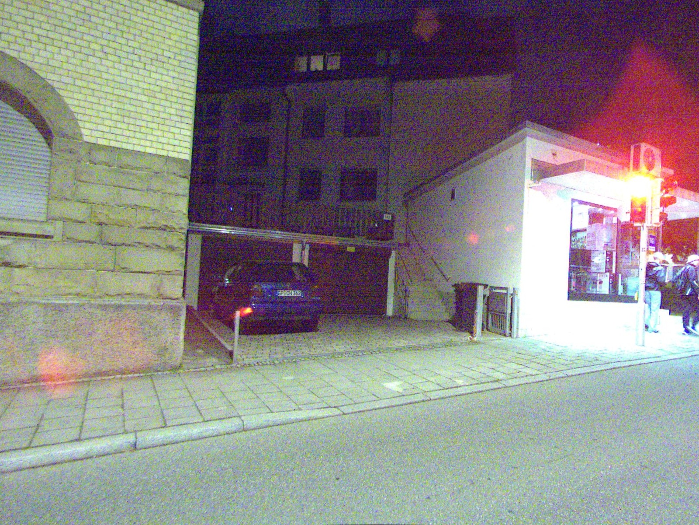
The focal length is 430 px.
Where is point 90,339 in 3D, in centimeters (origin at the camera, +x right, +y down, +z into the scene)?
(-304, 88, 529)

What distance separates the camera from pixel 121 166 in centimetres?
548

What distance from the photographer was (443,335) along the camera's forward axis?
8.31 m

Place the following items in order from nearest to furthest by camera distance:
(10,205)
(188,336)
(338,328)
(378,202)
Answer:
(10,205) < (188,336) < (338,328) < (378,202)

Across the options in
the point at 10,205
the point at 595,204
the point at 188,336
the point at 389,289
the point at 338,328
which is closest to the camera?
the point at 10,205

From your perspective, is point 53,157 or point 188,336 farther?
point 188,336

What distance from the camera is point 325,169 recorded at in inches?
748

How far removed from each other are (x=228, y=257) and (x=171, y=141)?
6.89 m

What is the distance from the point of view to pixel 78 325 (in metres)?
5.25

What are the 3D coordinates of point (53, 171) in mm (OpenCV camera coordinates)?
(-3365, -998, 5163)

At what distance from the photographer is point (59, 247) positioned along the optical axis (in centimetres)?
522

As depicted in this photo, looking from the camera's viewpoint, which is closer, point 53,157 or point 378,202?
point 53,157

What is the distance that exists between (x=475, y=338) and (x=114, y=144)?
651 centimetres

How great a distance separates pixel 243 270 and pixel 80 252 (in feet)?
10.6

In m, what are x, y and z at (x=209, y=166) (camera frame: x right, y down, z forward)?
(-7.15, -4.76, 22.79)

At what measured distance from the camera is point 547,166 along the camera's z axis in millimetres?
8470

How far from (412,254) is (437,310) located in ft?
12.4

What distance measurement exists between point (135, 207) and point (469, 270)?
7.89 m

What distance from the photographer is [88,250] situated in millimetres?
5326

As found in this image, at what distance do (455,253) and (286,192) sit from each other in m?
9.99

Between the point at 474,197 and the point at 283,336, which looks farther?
the point at 474,197

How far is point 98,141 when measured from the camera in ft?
17.7

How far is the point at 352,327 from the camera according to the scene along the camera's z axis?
9.11 meters
